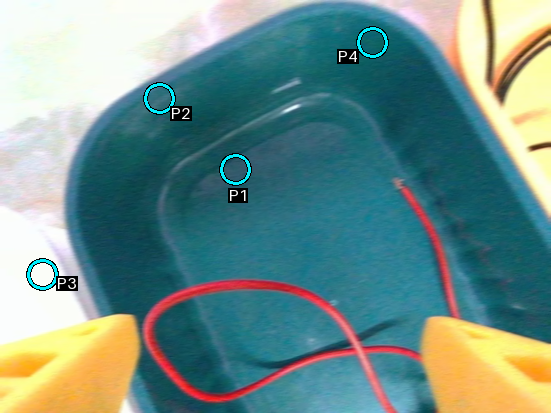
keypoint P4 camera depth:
14.3 centimetres
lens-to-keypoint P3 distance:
14.0 centimetres
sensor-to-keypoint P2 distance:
14.1 centimetres
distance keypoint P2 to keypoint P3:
8.8 centimetres
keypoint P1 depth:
19.4 centimetres
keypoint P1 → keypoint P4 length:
9.5 centimetres
